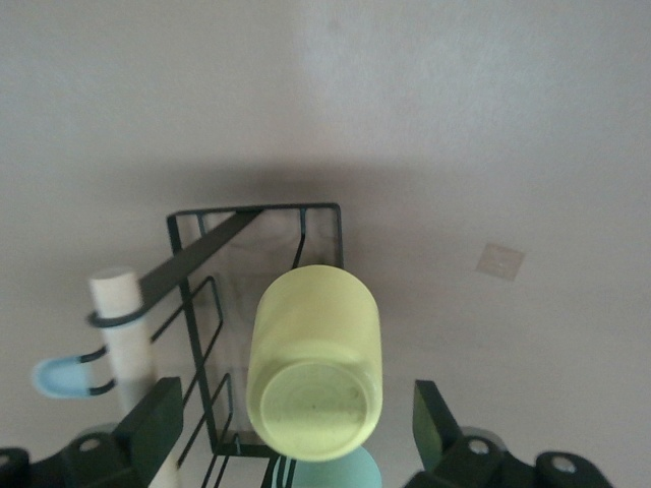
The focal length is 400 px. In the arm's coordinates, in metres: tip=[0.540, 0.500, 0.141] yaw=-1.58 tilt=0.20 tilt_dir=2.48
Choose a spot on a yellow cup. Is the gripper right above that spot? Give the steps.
Yellow cup: pixel (316, 356)
Going straight down, the gripper lands at: (302, 388)
Error right in the image ≈ 0.008 m
Error up in the image ≈ 0.019 m
Image right, in the arm's axes = (cos(yaw), sin(yaw)) = (cos(-1.58), sin(-1.58)) = (-0.009, -1.000)
Image up, in the arm's axes = (-sin(yaw), cos(yaw)) = (1.000, -0.009)
Move = error right × image right + error up × image up = 0.008 × (-0.009, -1.000) + 0.019 × (1.000, -0.009) = (0.019, -0.008) m
Goal = tip + move = (0.540, 0.500) + (0.019, -0.008) = (0.559, 0.492) m
Distance to move = √(0.019² + (-0.008)²) = 0.021 m
Lined up (within 0.02 m)? 0.021 ≥ 0.02, so no
